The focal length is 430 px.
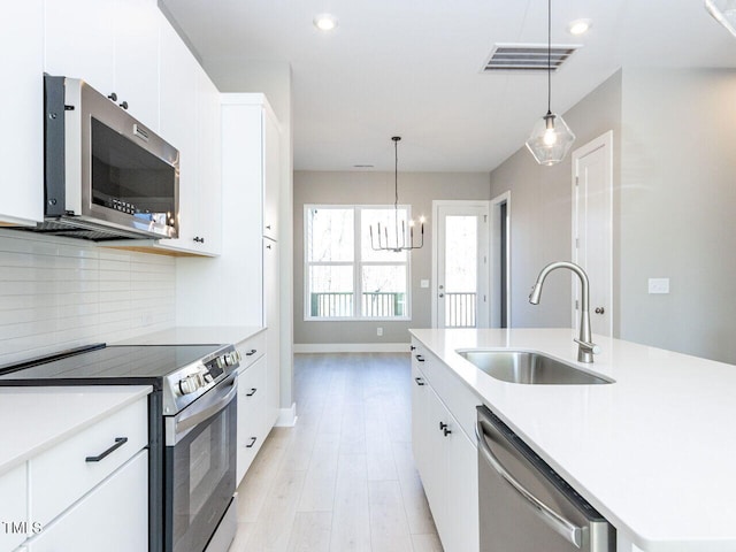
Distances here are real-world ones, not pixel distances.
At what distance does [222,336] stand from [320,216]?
15.1 feet

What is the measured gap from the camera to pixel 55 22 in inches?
49.1

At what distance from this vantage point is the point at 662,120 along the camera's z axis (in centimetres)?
336

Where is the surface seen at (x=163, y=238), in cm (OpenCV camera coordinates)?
(-87, -16, 184)

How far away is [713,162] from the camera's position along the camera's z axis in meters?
3.37

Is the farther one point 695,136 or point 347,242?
point 347,242

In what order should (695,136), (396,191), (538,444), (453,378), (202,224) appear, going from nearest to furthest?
(538,444)
(453,378)
(202,224)
(695,136)
(396,191)

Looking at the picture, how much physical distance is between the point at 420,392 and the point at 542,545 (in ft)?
4.78

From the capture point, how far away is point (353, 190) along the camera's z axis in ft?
22.1

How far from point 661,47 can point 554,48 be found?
754mm

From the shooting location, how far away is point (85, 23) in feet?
4.56

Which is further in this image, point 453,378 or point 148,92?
point 148,92

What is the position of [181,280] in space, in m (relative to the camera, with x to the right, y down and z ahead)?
(-1.22, 0.03, 2.81)

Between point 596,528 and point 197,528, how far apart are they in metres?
1.38

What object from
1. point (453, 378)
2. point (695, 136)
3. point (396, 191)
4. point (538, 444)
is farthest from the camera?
point (396, 191)

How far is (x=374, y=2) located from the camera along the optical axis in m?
2.57

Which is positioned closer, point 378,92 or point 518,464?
point 518,464

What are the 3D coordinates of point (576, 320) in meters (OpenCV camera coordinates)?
(1.98, 0.42, 4.09)

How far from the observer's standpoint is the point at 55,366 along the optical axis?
1496 mm

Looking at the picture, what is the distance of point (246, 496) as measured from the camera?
236 centimetres

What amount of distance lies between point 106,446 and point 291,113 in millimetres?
3029

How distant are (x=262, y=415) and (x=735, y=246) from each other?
3771 mm

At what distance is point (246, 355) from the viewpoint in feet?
7.75
